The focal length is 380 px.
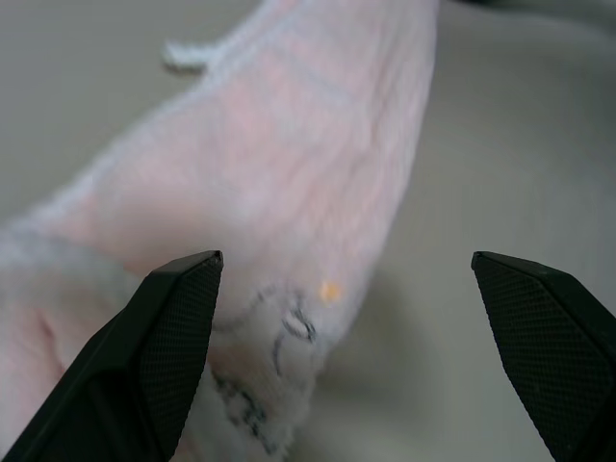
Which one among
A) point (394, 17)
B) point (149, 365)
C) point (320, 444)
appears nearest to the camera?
point (149, 365)

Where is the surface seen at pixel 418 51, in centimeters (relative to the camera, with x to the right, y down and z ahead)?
(7.5, -12.4, 25.7)

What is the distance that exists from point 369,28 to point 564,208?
0.174 meters

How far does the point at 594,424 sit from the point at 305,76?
0.208 meters

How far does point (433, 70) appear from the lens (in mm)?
249

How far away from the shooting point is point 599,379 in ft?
0.197

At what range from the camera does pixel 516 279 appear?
0.085 metres

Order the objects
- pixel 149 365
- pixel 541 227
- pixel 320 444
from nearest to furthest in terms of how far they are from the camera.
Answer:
pixel 149 365 → pixel 320 444 → pixel 541 227

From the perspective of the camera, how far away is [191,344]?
80mm

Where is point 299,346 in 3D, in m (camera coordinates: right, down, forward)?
(-0.003, 0.041, 0.135)

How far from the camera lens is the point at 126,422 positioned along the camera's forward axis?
60 mm

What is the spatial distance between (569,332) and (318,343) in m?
0.084

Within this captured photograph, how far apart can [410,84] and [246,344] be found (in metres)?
0.185

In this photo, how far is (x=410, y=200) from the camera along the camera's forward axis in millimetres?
181

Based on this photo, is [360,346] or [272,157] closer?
[360,346]

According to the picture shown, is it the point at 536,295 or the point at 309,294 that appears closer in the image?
the point at 536,295

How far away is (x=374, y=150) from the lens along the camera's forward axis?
19.5cm

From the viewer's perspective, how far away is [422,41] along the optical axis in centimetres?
26.6

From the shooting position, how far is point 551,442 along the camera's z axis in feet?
0.234

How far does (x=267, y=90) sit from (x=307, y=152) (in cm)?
5.2

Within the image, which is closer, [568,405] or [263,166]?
[568,405]

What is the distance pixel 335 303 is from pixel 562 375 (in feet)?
0.278

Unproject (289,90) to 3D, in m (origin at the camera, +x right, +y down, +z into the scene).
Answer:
(-0.011, -0.080, 0.214)
